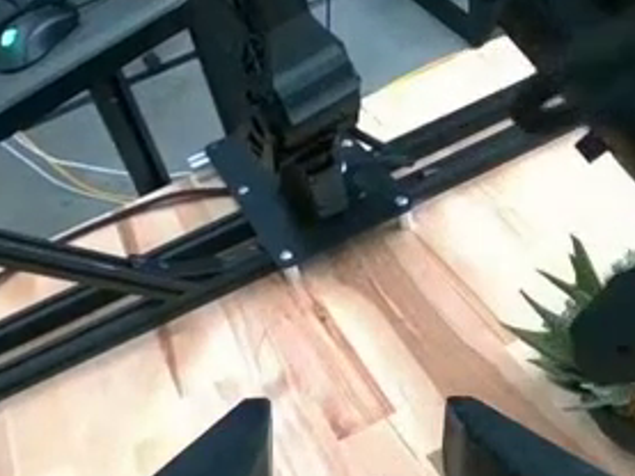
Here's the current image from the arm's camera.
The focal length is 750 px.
Prompt: What's the z-distance of the spot at pixel x=571, y=374 from the camera, in centimeters? Number only.
Response: 39.4

Prompt: Work out how far the spot at pixel x=234, y=248 is from the camera's viewpoint. In centimeters, please. Number only.
Response: 65.7

Prompt: Work out which of the spot at pixel x=510, y=83 and the spot at pixel x=523, y=262 is closer to the camera.
Response: spot at pixel x=523, y=262

Prompt: From where this photo was taken, how far away is the spot at pixel x=102, y=188, in centimeters? Number only.
Response: 237.0

Prompt: Estimate the distance from the camera to the spot at pixel x=267, y=10. In centimeters, please. Number only.
Response: 50.9

Prompt: Does the gap between the lens and the spot at pixel x=212, y=465 exceed 20cm?
Response: no

Prompt: How far from the spot at pixel x=267, y=10 is the spot at pixel x=571, y=374, in centimeters? Number only.
Response: 30.3

